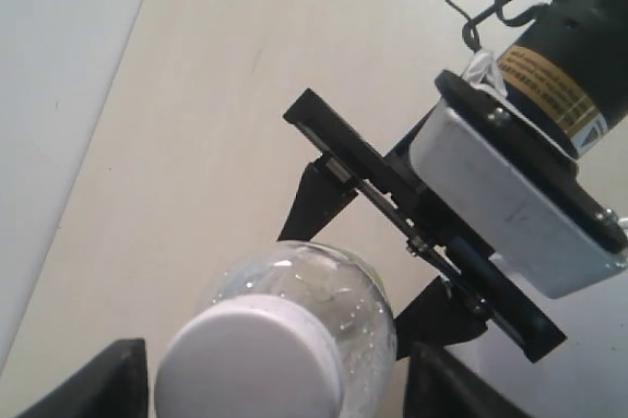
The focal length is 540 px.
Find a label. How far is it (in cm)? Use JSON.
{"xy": [536, 76], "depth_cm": 21.4}
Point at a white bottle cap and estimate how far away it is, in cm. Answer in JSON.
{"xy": [250, 390], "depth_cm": 10.1}
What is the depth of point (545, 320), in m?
0.23
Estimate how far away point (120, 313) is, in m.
0.39
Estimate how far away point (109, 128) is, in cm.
47.3
